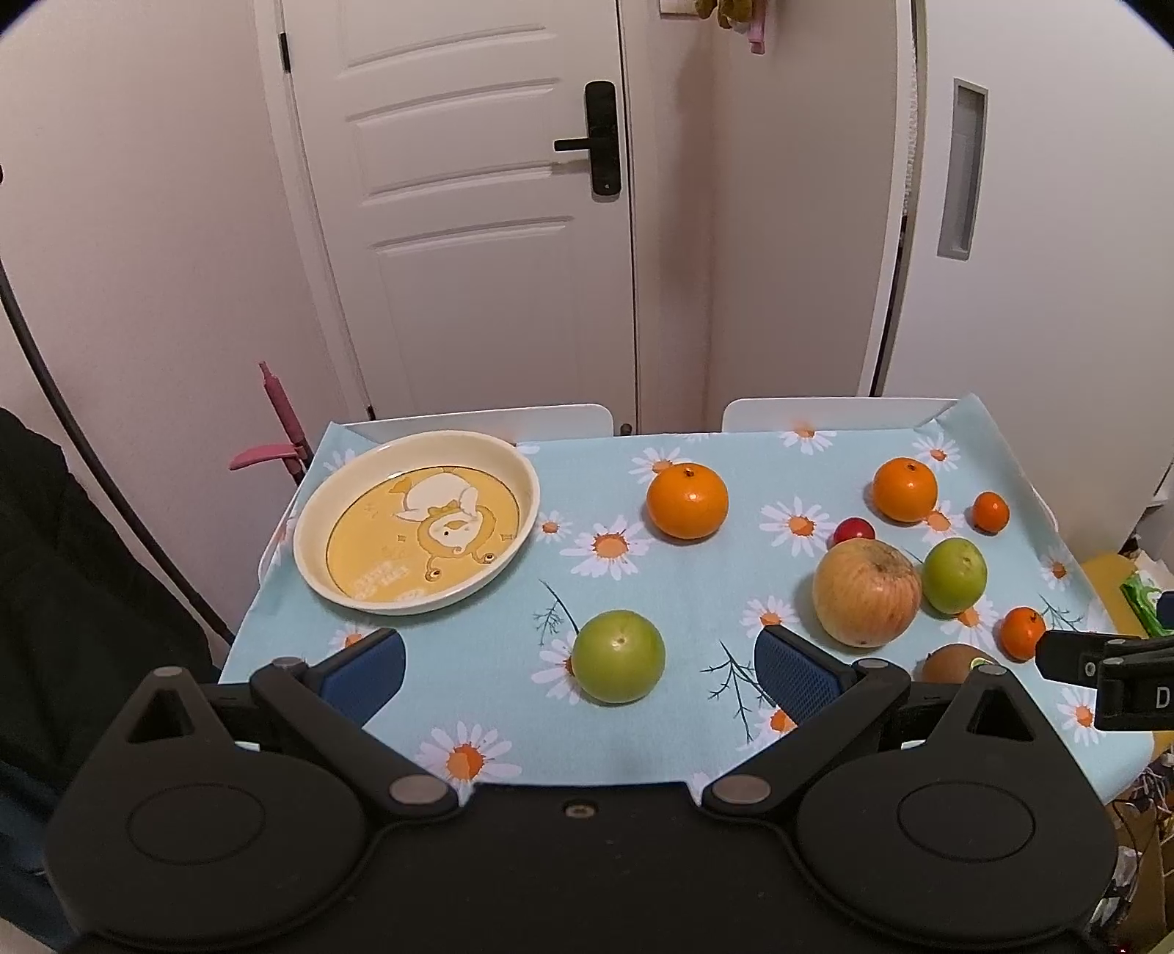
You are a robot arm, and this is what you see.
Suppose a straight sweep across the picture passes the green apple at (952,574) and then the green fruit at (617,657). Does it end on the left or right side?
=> Left.
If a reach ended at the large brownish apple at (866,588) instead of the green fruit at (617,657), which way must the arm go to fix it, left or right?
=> Left.
